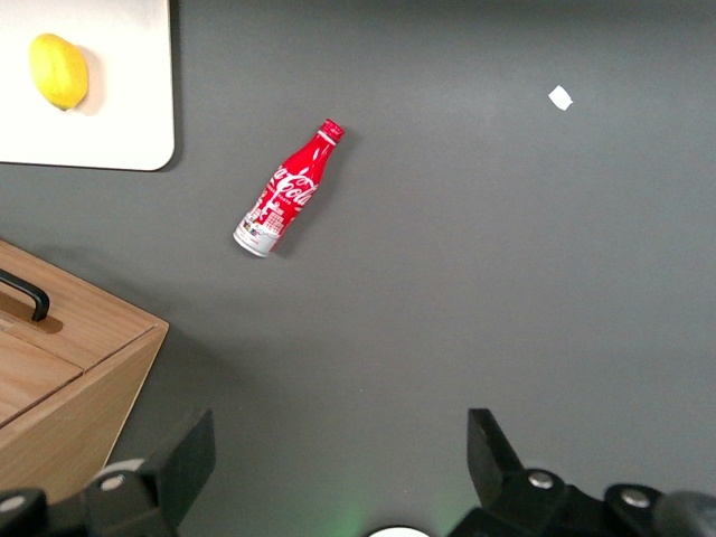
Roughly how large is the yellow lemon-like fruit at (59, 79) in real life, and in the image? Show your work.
Physical span ~ 8.3 cm
Edge pixels: (55, 35), (63, 110)
Span in pixels = sqrt((63 - 55)**2 + (110 - 35)**2) = 75 px
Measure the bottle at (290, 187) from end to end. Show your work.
Physical span ~ 18.5 cm
Edge pixels: (245, 247), (337, 126)
Span in pixels = sqrt((337 - 245)**2 + (247 - 126)**2) = 152 px
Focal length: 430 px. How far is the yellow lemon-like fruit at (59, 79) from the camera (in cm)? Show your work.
Distance = focal length * physical span / span in pixels = 430 * 8.3 / 75 = 47.6 cm
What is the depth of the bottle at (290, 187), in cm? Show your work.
Distance = focal length * physical span / span in pixels = 430 * 18.5 / 152 = 52.3 cm
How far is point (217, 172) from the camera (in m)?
0.561
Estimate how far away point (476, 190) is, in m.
0.564
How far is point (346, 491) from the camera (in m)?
0.659
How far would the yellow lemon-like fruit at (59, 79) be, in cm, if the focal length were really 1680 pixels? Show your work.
Distance = focal length * physical span / span in pixels = 1680 * 8.3 / 75 = 185.9 cm
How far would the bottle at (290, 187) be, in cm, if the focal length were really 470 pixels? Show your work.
Distance = focal length * physical span / span in pixels = 470 * 18.5 / 152 = 57.2 cm
